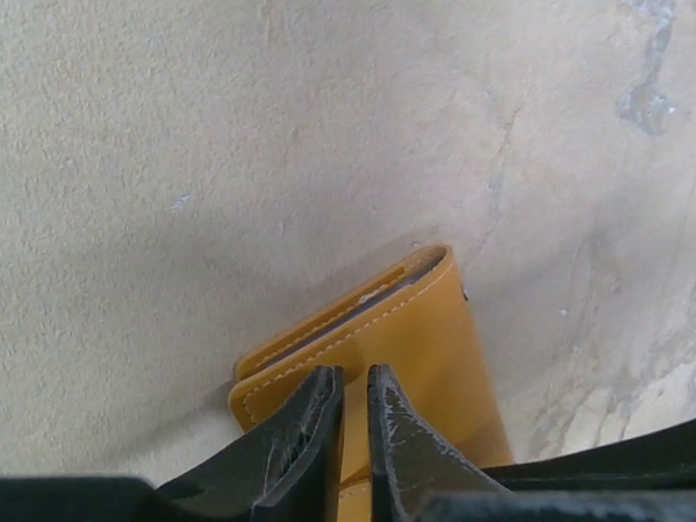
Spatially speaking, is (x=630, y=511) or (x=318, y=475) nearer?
(x=630, y=511)

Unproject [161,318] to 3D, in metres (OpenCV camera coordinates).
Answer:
(-0.045, 0.014, 0.145)

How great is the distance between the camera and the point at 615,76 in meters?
0.211

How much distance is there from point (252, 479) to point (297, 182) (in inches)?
3.70

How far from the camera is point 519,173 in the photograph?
7.71 inches

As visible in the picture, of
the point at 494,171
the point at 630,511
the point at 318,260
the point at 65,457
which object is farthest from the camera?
the point at 494,171

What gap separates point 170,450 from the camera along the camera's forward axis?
15.3 centimetres

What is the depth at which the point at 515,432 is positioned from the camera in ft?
0.729

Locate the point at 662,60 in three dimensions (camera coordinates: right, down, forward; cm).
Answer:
(12.4, -7.9, 22.3)

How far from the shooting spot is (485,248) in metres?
0.195

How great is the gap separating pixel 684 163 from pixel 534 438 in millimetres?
134

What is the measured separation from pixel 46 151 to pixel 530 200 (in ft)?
0.482

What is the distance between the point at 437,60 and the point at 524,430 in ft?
0.469

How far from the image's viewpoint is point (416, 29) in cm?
16.5

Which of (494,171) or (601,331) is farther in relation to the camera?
(601,331)

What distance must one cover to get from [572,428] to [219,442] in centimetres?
15.6

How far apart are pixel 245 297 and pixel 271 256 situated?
1.3cm

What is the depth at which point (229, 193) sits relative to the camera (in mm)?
148

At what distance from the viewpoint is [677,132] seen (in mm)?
237

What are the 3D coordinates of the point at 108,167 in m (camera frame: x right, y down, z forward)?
(-0.053, -0.021, 0.133)

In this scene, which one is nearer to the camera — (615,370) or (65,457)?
(65,457)

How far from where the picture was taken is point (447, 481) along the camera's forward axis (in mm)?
76

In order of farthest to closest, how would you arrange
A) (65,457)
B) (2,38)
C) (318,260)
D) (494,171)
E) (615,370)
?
(615,370) > (494,171) > (318,260) > (65,457) > (2,38)
